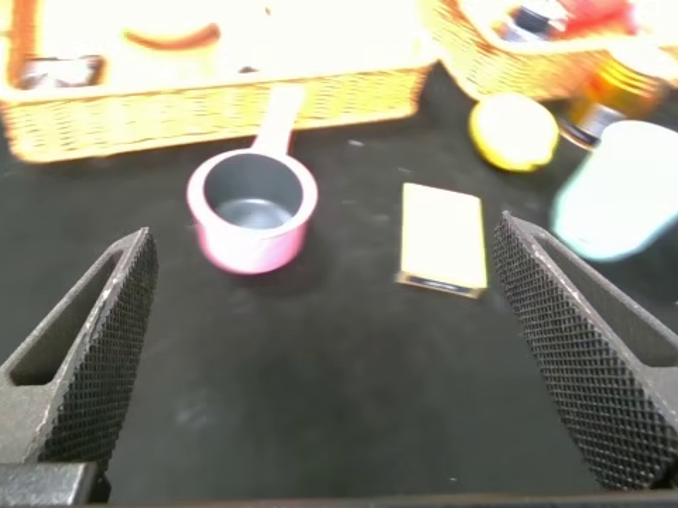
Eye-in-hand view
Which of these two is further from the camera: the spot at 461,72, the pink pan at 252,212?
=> the spot at 461,72
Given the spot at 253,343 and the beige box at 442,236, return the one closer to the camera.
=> the spot at 253,343
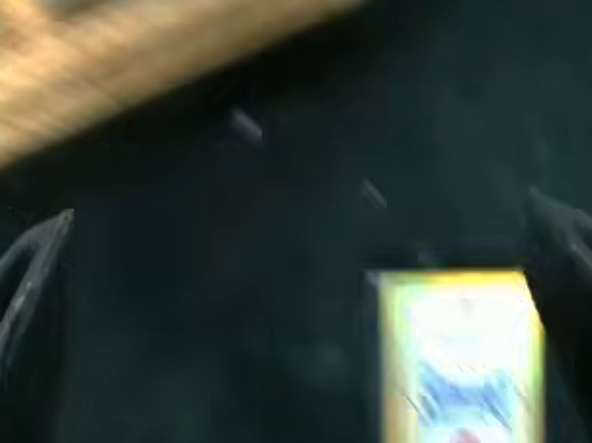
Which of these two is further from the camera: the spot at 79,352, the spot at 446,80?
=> the spot at 446,80
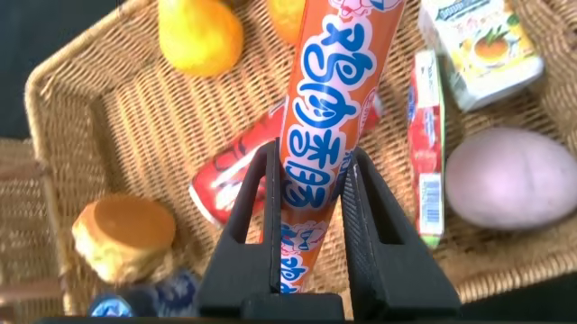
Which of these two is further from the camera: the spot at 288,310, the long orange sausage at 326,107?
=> the long orange sausage at 326,107
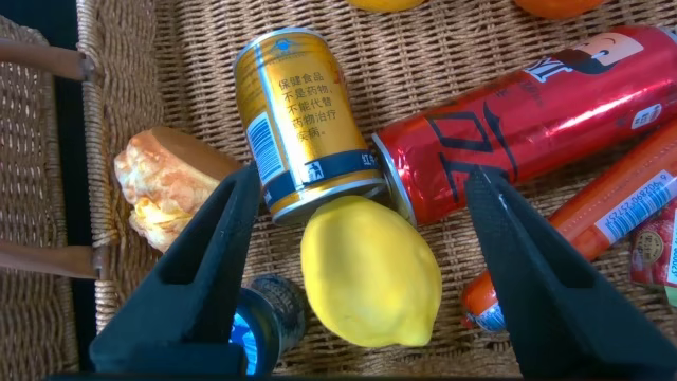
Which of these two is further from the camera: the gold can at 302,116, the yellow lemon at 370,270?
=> the gold can
